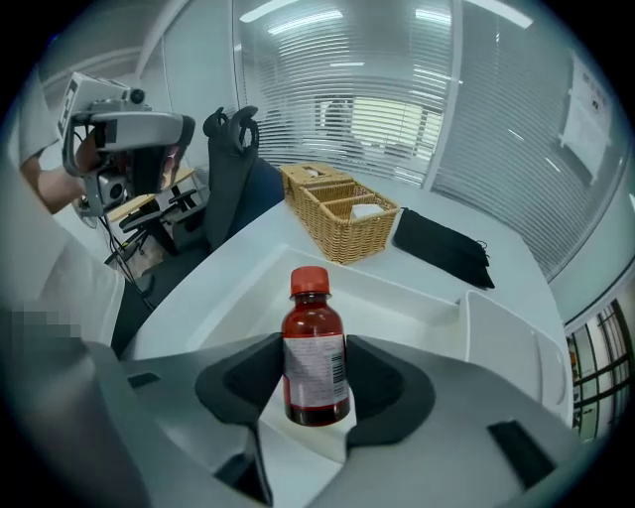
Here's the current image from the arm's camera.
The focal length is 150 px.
Is pixel [376, 227] more distant from the camera than 10 cm? (yes/no)
yes
Is the box at [397, 289] more distant from the camera than 6 cm? (yes/no)
yes
Is the bottle at [317, 363] more distant from the camera than 20 cm? (yes/no)
no
Is pixel [299, 397] more distant from the camera than 15 cm? (yes/no)
no
Is pixel [343, 276] more distant from the camera than 30 cm? (yes/no)
no
Is pixel [379, 294] more distant from the camera than 34 cm? (yes/no)
no
distance from pixel [241, 263] to the box at [397, 289]? A rough figure will do.
25 cm
